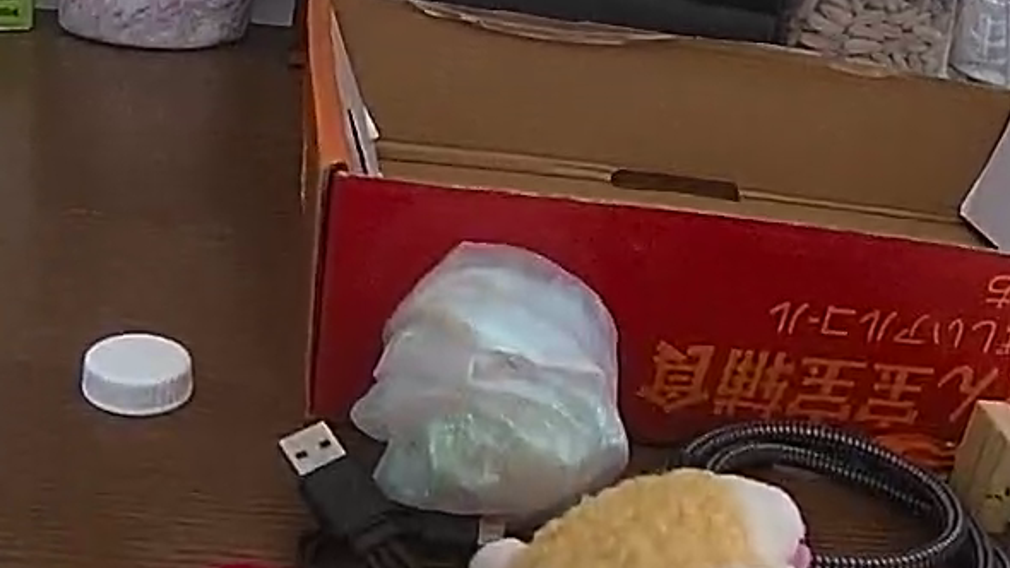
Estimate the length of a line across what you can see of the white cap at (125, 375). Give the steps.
True size ≈ 3.0 cm
Edges: (81, 375), (192, 375)
Size in the image = 192 - 81 = 111 px
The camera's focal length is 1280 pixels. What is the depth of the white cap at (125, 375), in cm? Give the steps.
Distance = focal length × true size / size in the image = 1280 × 3.0 / 111 = 34.6 cm
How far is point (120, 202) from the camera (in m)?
0.461
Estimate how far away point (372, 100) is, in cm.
52.0
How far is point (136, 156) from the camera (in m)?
0.508
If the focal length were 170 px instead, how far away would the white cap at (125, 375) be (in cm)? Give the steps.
Distance = focal length × true size / size in the image = 170 × 3.0 / 111 = 4.6 cm
